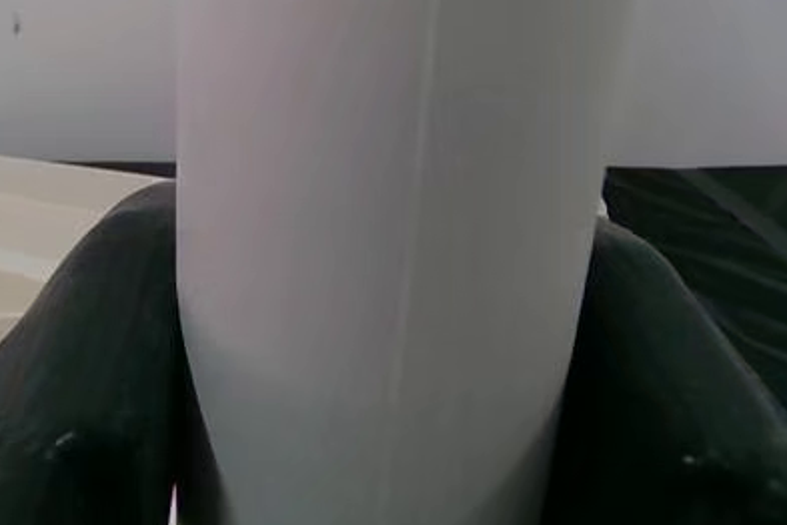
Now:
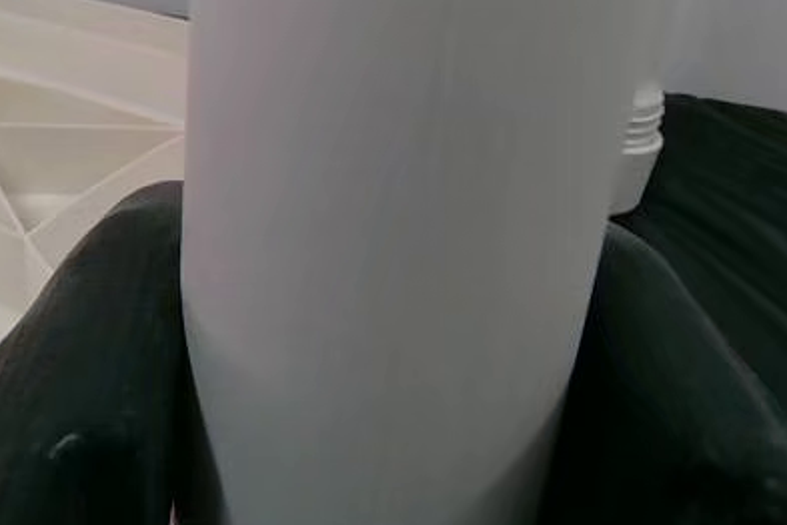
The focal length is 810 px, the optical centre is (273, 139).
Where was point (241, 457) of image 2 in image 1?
moved
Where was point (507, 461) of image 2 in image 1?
on the gripper
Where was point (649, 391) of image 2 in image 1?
on the gripper
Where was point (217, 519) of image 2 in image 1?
on the gripper
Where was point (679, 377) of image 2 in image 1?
on the gripper
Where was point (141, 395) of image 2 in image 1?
on the gripper
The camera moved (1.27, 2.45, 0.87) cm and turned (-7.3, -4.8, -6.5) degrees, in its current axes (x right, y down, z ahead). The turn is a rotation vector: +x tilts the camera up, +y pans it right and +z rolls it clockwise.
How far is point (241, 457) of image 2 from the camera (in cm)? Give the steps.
Match in image 1: it moved, so can't triangulate
Estimated depth ≈ 6.2 cm
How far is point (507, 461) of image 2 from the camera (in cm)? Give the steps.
Match in image 1: it moves with the camera, so can't triangulate
Estimated depth ≈ 6.1 cm
